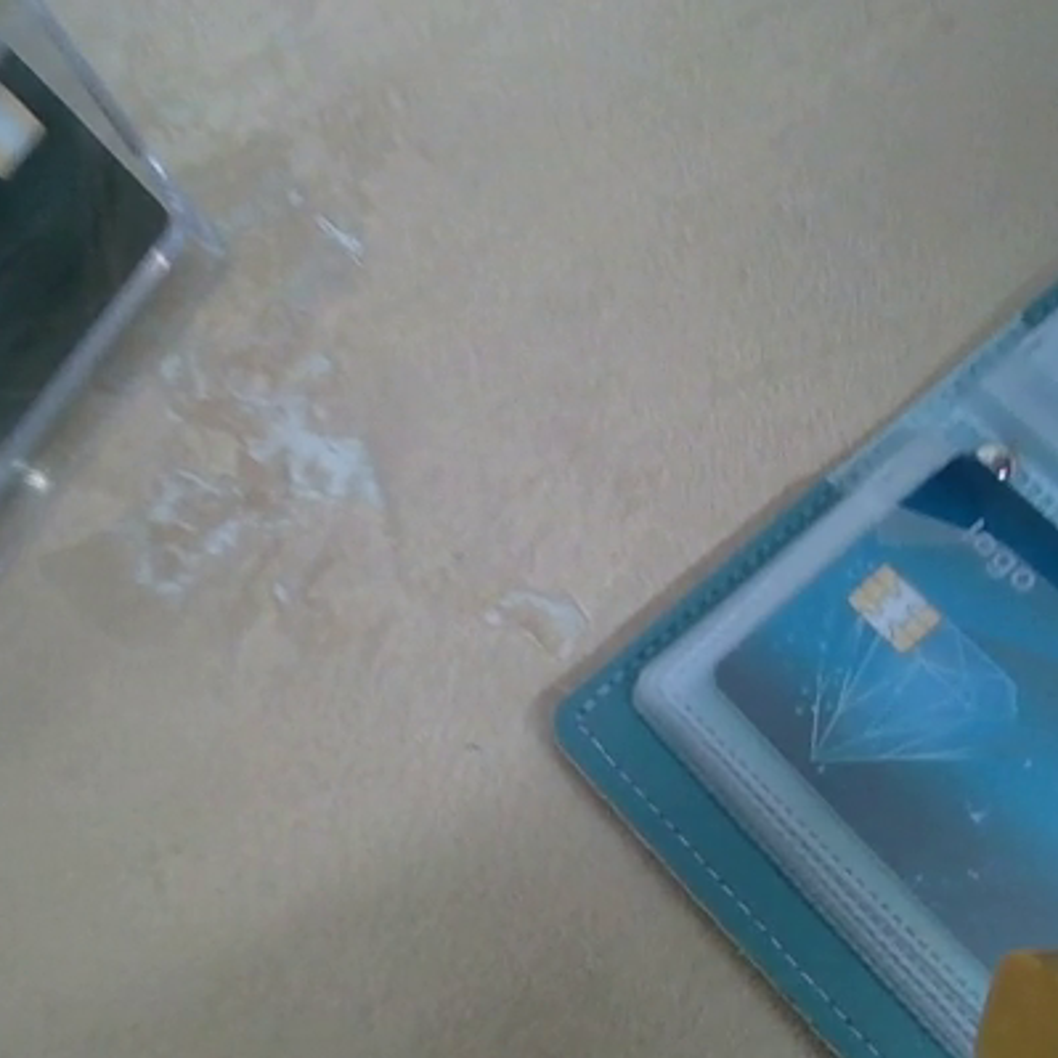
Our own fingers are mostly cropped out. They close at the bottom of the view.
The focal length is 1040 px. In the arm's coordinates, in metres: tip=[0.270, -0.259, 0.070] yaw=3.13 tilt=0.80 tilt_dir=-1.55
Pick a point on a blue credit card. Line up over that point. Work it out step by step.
Blue credit card: pixel (1056, 775)
Spot straight below the gripper: (468, 1003)
Error right in the picture ~ 0.079 m
Error up in the picture ~ 0.030 m
Picture right, in the arm's axes = (cos(yaw), sin(yaw)) = (cos(3.13), sin(3.13)) = (-1.000, 0.012)
Picture up, in the arm's axes = (-sin(yaw), cos(yaw)) = (-0.012, -1.000)
Move = error right * picture right + error up * picture up = 0.079 * (-1.000, 0.012) + 0.030 * (-0.012, -1.000) = (-0.079, -0.029) m
New position = tip + move = (0.270, -0.259) + (-0.079, -0.029) = (0.191, -0.288) m
Distance to move = sqrt((-0.079)**2 + (-0.029)**2) = 0.084 m
Already lined up (within 0.02 m)? 0.084 >= 0.02, so no
